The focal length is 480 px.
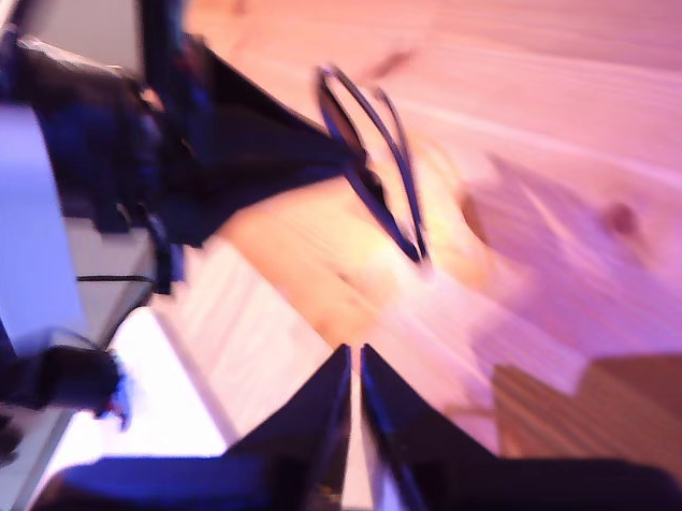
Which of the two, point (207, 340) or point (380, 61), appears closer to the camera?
point (380, 61)

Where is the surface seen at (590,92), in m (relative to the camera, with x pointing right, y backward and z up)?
(0.135, -0.262, 0.088)

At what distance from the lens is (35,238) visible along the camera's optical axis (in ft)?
0.475

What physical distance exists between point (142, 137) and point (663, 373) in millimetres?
230

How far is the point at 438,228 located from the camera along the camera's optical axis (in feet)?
1.002

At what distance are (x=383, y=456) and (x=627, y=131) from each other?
0.741 feet

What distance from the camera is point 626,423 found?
20.6cm

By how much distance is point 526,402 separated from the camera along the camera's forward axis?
0.778ft

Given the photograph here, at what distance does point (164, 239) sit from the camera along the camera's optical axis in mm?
224

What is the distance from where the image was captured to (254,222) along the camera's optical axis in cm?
46.0

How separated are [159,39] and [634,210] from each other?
8.61 inches

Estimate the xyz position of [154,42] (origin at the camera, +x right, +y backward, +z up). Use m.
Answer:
(-0.069, -0.182, 0.079)

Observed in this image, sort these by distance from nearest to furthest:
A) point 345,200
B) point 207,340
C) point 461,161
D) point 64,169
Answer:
point 64,169, point 461,161, point 345,200, point 207,340

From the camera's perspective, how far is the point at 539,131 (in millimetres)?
277

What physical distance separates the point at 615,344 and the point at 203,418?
0.324 meters

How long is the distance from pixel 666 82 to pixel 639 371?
14.1cm

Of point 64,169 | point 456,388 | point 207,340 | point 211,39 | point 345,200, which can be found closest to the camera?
point 64,169

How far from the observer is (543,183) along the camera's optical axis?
10.45 inches

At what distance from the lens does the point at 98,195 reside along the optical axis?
194 mm

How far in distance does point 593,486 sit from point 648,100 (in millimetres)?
247

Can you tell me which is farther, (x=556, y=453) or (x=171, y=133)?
(x=556, y=453)

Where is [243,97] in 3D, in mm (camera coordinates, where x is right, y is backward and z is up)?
(-44, -218, 71)
